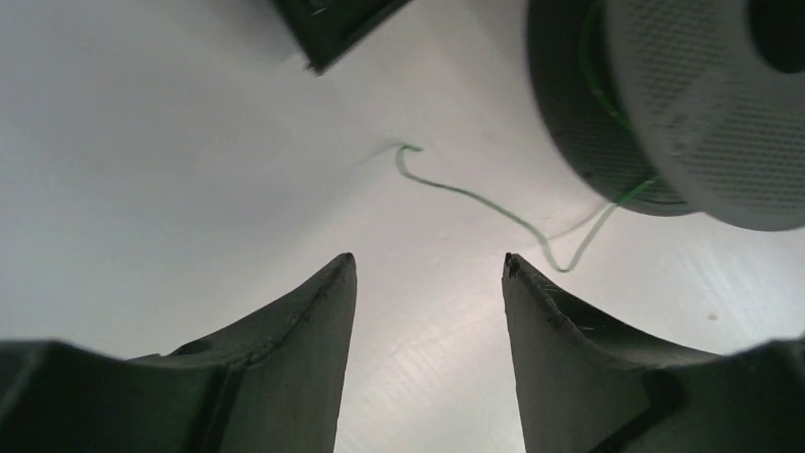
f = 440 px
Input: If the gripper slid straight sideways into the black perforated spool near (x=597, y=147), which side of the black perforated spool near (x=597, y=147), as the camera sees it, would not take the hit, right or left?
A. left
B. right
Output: B.
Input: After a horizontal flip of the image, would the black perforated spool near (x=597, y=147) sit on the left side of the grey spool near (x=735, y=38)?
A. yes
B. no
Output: B.
